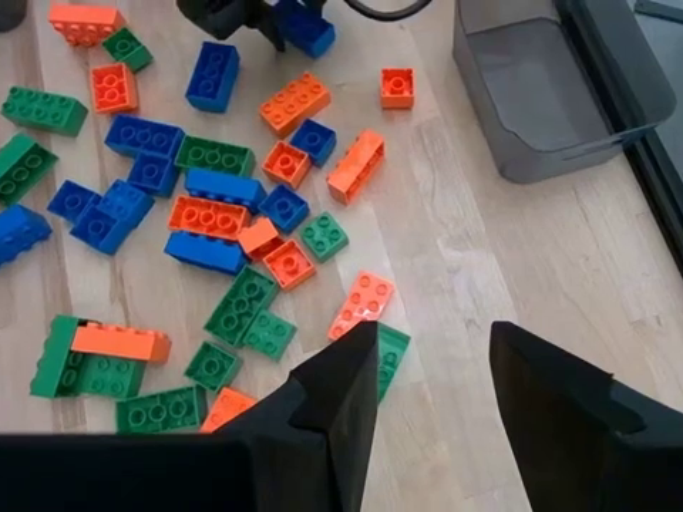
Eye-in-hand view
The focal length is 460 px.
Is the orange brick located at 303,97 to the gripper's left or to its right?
Left
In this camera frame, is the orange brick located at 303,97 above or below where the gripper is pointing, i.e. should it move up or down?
Up
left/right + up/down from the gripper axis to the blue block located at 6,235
343 mm to the left, 62 mm down
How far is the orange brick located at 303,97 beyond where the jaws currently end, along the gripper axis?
Approximately 371 mm
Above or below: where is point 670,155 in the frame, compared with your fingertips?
Above
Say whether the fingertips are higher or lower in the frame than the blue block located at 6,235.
Lower
